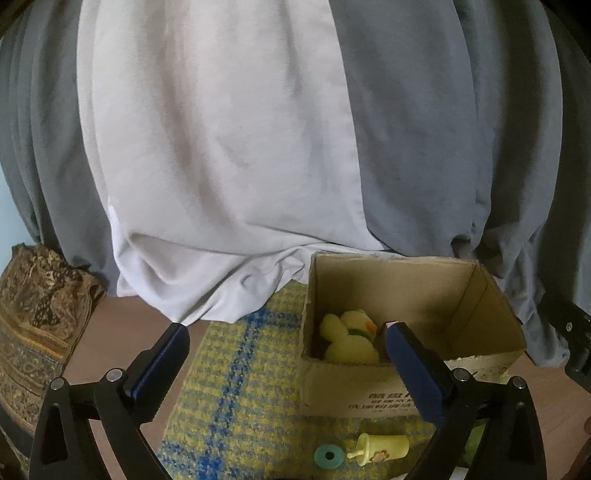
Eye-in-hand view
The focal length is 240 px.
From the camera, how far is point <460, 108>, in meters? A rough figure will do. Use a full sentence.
From the lens, point <460, 108> is about 0.21m away.

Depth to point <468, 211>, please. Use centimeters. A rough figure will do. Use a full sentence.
Looking through the camera, point <468, 211> is about 29cm away.

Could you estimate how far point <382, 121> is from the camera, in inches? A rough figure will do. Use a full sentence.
Seen from the camera, point <382, 121> lies at a depth of 11in.

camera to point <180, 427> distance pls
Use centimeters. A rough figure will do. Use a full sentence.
The estimated depth of point <180, 427> from the camera is 22cm.

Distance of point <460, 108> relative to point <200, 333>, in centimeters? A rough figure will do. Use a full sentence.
Point <200, 333> and point <460, 108> are 51cm apart.

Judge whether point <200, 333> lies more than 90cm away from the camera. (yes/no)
no

